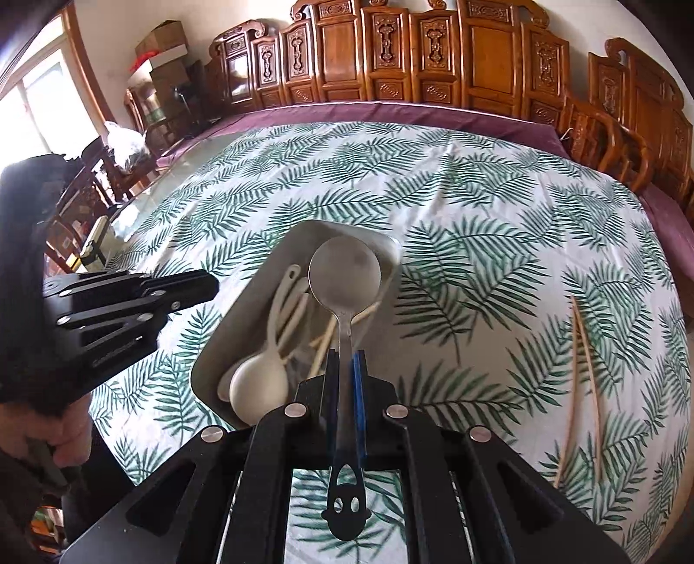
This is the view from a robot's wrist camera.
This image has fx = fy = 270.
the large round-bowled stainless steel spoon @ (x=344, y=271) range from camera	155 millimeters.
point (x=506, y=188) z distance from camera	342 millimeters.
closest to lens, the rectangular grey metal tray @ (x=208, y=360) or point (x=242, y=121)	The rectangular grey metal tray @ (x=208, y=360).
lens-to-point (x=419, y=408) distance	203 millimeters.
